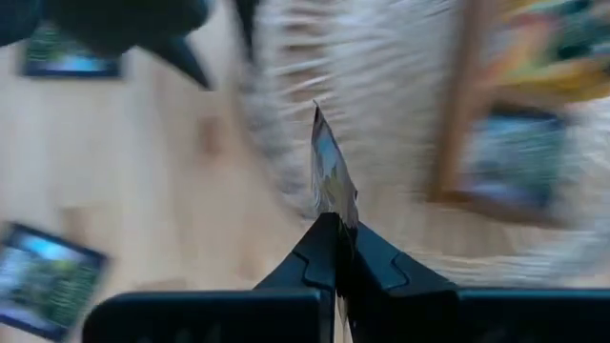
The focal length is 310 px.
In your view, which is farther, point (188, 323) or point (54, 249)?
point (54, 249)

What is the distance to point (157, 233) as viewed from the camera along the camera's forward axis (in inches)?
8.73

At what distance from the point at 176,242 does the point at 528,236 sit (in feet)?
0.865

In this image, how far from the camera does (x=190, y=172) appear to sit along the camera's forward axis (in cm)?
22.9

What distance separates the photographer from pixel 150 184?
226 millimetres

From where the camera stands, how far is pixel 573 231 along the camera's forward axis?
0.240 metres

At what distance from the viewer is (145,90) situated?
233mm

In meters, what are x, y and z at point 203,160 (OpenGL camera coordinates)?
(-0.080, 0.009, -0.230)

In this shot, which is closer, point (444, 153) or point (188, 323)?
point (188, 323)

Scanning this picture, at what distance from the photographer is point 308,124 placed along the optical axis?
0.777 feet

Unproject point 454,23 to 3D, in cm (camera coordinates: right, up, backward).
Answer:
(11.7, 12.2, -25.2)

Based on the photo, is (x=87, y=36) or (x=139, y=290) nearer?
(x=87, y=36)

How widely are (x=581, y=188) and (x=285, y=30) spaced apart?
0.881ft

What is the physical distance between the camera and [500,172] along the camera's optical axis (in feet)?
0.724

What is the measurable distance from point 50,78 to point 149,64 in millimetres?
72

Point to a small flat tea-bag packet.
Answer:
(331, 176)

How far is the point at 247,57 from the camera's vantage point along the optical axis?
23.9cm

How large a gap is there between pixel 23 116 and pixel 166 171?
0.111 metres
